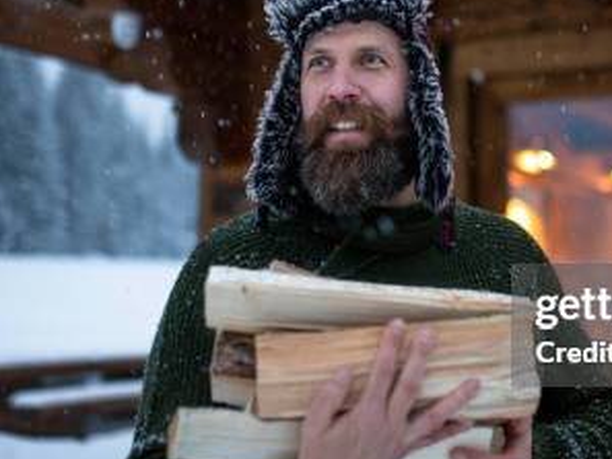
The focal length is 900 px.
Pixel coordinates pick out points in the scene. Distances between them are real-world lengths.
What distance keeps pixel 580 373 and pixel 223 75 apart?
4.83 m

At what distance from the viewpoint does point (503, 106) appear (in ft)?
19.9

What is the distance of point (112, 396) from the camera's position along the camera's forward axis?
9697mm

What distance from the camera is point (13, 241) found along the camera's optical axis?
43403 mm

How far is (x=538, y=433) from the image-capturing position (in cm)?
156

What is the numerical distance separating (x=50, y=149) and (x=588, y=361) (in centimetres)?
4551

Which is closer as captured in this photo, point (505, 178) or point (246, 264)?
point (246, 264)

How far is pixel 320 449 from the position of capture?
1030 mm

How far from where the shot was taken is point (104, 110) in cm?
4972

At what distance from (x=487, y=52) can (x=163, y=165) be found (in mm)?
47972

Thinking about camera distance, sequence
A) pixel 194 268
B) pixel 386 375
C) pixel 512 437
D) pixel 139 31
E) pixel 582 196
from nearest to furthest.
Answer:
pixel 386 375
pixel 512 437
pixel 194 268
pixel 139 31
pixel 582 196

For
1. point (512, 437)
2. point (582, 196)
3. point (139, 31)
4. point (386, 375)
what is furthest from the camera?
point (582, 196)

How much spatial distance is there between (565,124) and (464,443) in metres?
9.97

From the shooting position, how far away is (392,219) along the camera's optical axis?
5.70 ft

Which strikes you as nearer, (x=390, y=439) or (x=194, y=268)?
(x=390, y=439)

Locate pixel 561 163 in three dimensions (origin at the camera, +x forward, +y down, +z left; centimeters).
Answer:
(1144, -85, -331)

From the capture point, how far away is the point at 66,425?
8682 millimetres

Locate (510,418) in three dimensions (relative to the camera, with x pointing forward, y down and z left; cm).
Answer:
(108, 23, -25)

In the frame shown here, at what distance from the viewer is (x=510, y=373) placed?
3.37ft

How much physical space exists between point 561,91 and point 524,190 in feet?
18.5

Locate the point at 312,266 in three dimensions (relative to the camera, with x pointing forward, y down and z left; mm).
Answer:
(1713, 70, -13)

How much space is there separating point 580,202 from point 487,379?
12265mm

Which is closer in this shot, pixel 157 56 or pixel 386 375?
pixel 386 375
